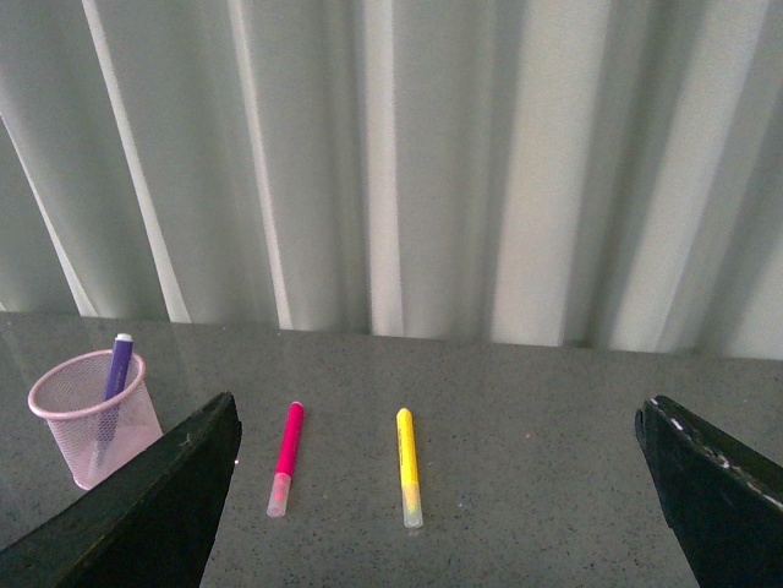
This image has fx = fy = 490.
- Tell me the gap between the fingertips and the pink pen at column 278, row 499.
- 37.3 centimetres
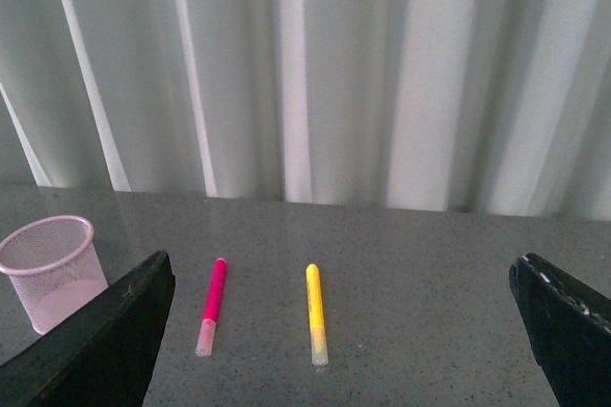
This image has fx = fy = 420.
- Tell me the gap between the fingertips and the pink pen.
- 37.4 centimetres
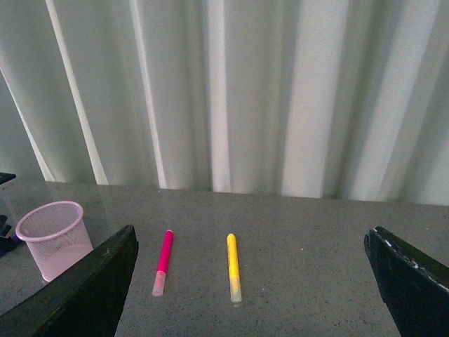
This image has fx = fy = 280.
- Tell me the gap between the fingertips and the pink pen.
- 38.6 centimetres
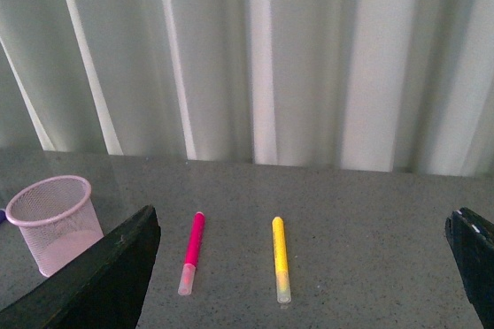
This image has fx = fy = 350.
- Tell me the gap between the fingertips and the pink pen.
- 38.6 centimetres
